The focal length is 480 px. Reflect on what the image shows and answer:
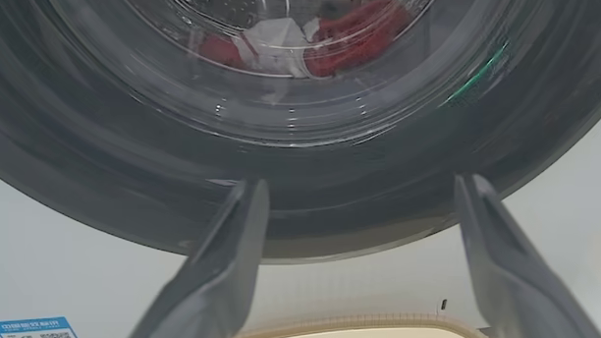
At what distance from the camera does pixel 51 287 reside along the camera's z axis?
0.45 m

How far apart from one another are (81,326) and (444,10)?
432 millimetres

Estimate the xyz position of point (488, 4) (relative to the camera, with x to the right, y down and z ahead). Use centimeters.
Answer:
(12.6, -11.0, 30.4)

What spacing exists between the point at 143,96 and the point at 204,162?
60 mm

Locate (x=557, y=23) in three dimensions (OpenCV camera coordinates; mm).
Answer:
(160, -91, 278)

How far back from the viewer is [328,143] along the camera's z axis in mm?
350

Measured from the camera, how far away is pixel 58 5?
0.30 m

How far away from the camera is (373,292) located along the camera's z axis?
47.5 centimetres

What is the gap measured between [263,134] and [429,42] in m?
0.14

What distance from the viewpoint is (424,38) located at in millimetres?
332

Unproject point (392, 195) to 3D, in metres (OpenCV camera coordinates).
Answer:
(0.065, 0.018, 0.335)

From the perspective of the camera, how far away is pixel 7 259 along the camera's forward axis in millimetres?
425

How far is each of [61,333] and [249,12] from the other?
35.9 centimetres

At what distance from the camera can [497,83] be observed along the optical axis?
304mm

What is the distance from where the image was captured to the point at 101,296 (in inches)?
17.94

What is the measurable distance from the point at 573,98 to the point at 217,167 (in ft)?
0.80

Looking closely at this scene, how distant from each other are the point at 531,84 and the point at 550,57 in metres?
0.02

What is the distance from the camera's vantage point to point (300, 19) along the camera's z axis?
1.185 ft
